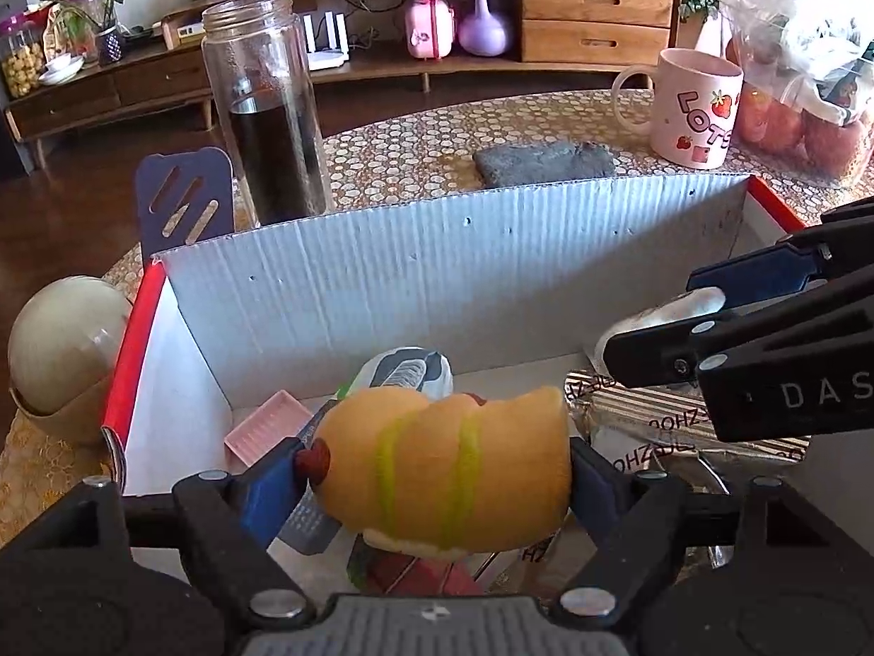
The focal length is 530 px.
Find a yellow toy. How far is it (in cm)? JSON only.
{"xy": [460, 475], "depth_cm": 11.9}
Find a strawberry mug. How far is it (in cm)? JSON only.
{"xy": [688, 127], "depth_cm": 39.7}
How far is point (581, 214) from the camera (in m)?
0.216
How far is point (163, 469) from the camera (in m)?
0.164
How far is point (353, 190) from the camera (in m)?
0.416
